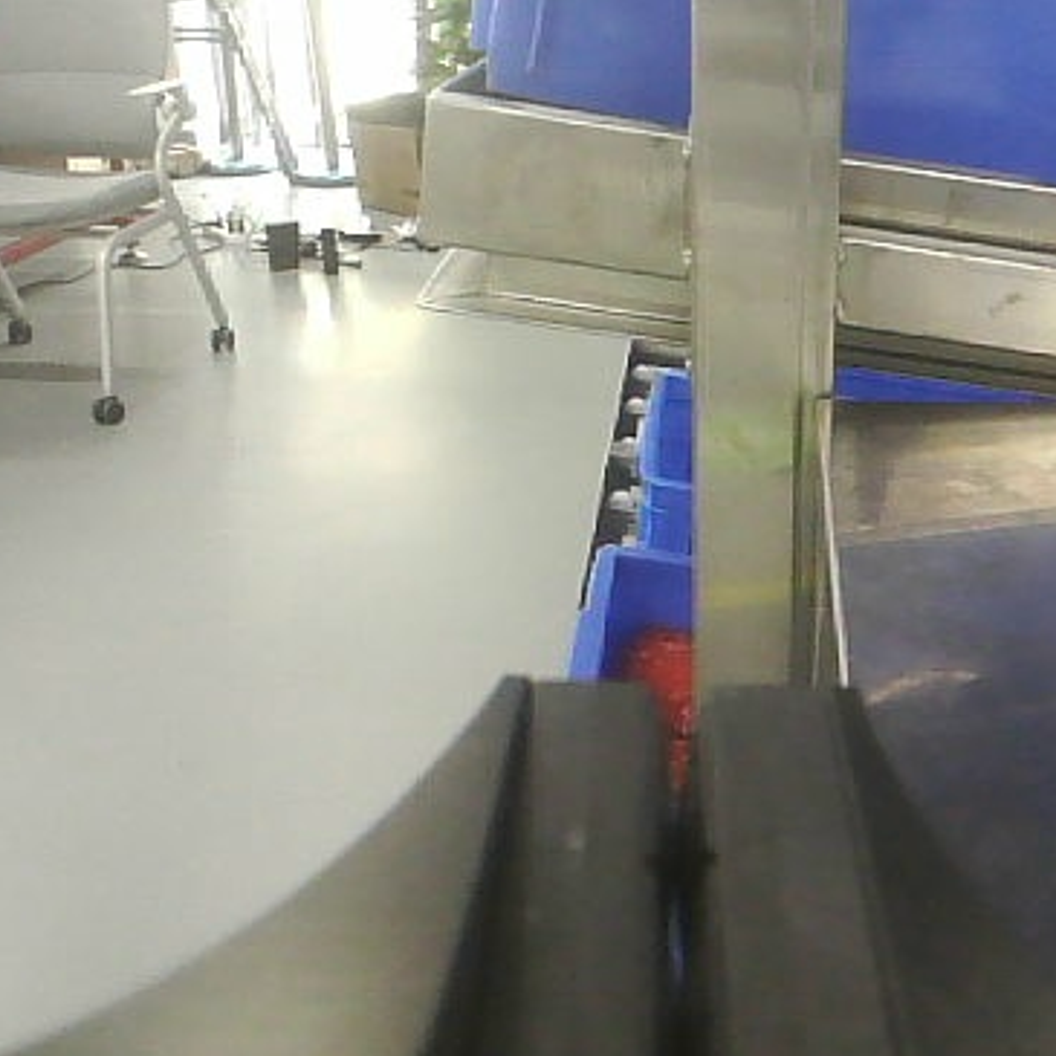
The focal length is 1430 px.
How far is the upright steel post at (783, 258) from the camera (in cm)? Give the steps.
Physical span ≈ 6.2 cm
Endpoints: (691, 258), (836, 259)
Apparent span = sqrt((836 - 691)^2 + (259 - 258)^2) = 145 px
Depth = focal length * physical span / apparent span = 1430 * 6.2 / 145 = 61.1 cm
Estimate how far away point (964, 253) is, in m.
0.627
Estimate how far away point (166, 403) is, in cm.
274.0
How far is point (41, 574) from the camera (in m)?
2.070
